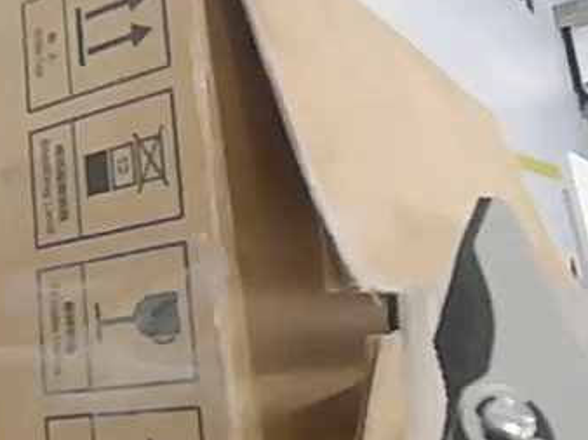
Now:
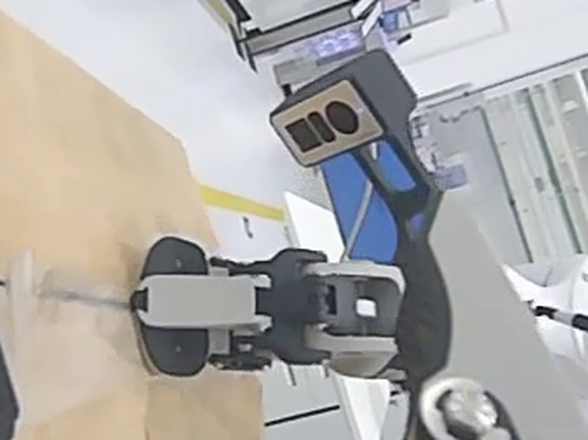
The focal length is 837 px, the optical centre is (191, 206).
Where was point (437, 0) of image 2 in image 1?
out of view
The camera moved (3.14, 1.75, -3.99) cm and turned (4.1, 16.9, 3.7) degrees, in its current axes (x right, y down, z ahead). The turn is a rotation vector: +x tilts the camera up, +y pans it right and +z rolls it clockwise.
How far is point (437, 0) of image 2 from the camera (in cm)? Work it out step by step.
Same point in image 1: out of view, so can't triangulate
Depth by eye ≈ 636.6 cm
